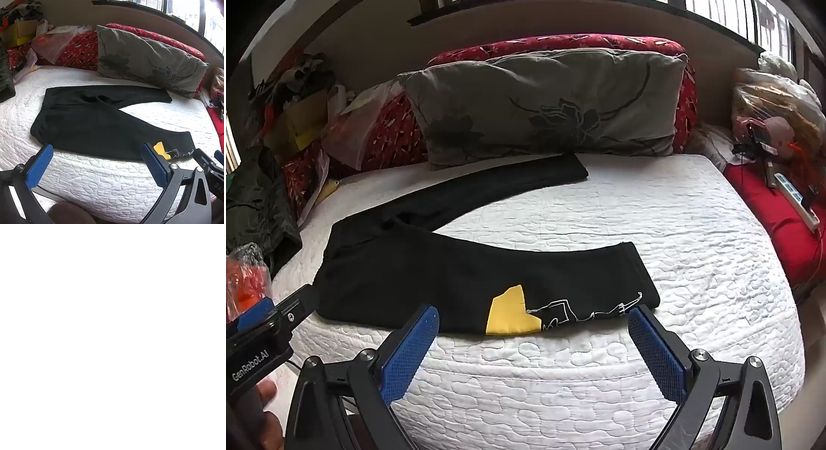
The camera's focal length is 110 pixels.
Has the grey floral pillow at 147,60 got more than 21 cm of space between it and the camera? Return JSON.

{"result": true}

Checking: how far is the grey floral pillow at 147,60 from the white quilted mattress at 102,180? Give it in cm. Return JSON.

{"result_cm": 51.0}

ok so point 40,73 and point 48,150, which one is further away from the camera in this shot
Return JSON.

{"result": "point 40,73"}

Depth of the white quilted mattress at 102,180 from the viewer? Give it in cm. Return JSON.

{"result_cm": 20.3}

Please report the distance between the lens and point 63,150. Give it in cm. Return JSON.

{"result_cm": 22.6}

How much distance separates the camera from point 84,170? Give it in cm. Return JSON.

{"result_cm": 20.9}

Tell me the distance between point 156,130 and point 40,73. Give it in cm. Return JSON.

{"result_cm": 65.4}

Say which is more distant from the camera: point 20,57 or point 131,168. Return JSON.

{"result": "point 20,57"}

